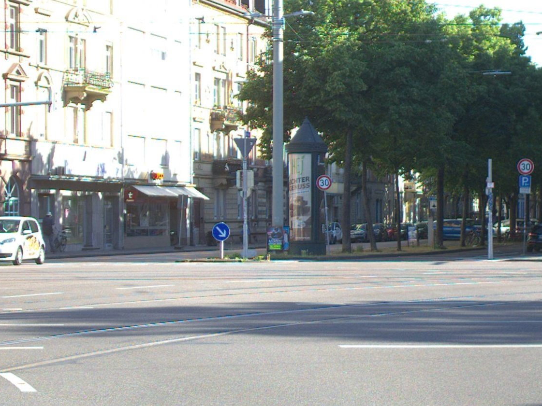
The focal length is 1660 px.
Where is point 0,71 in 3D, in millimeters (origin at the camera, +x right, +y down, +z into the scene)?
(-11847, -5741, 72686)

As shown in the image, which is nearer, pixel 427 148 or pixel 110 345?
pixel 110 345

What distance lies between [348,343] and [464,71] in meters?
52.4

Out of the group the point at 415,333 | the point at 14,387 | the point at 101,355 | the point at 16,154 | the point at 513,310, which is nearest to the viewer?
the point at 14,387

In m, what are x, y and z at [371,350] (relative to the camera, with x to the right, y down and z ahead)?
(1.01, 1.47, 16.61)

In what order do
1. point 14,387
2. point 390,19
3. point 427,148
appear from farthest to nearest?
1. point 427,148
2. point 390,19
3. point 14,387

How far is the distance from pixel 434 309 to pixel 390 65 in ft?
153

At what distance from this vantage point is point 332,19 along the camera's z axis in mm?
67611

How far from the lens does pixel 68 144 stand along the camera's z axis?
3107 inches

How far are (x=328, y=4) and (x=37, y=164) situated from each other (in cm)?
1580

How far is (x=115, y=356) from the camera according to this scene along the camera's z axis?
15839 millimetres

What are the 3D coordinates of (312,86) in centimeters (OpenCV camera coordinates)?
(173, -483, 6881)

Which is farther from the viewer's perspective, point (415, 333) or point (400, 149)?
point (400, 149)

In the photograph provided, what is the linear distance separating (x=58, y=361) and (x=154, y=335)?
3145mm

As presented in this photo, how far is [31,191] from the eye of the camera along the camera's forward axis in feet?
250

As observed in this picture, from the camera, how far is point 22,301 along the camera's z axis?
25.0 m

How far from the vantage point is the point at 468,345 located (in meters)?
17.4

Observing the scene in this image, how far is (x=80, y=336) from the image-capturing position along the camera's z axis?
59.4 feet

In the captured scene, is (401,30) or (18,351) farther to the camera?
(401,30)

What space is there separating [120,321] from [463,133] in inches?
2196

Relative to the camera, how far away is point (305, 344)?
1711 centimetres

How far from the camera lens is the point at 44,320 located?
20.1 m

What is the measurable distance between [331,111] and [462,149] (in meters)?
11.3
